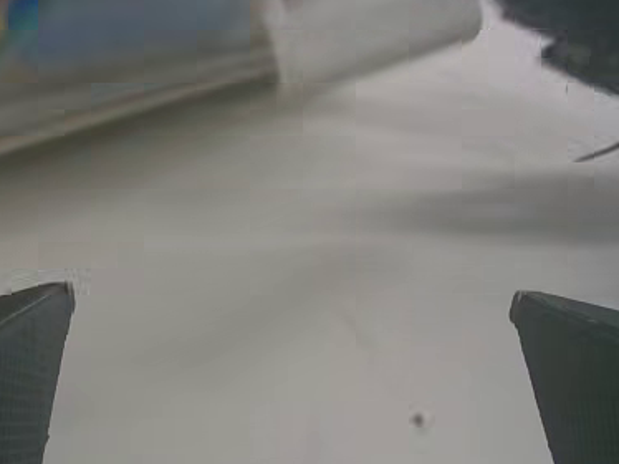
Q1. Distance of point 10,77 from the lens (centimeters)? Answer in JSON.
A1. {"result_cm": 23.9}

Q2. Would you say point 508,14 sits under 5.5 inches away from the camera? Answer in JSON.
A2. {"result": false}

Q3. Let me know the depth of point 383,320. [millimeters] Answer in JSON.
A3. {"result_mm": 254}

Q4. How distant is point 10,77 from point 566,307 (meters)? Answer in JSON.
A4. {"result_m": 0.221}

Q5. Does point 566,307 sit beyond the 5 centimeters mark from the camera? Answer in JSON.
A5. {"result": true}

